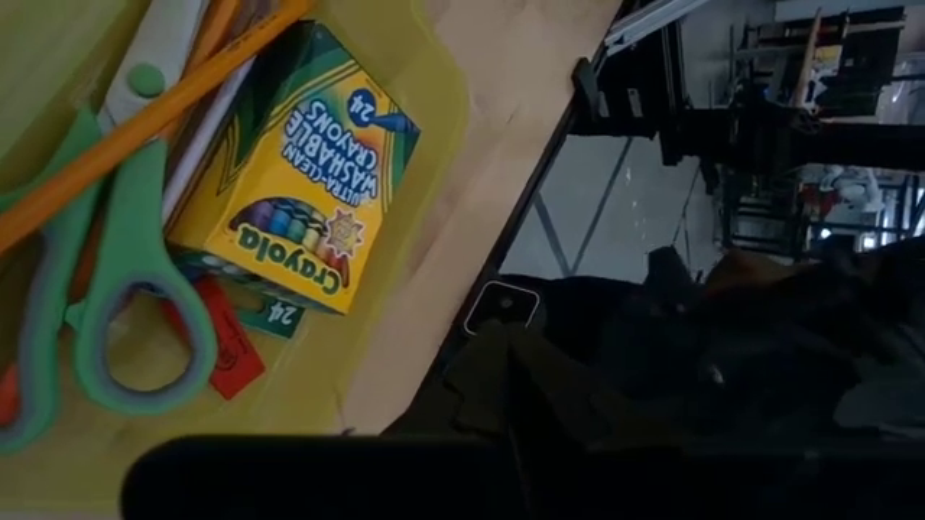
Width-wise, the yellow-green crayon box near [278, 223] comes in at 7.3 cm.
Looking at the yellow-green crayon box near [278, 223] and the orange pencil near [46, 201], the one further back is the yellow-green crayon box.
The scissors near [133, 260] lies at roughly 14.4 cm from the camera.
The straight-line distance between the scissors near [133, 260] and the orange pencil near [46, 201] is 2.7 cm.
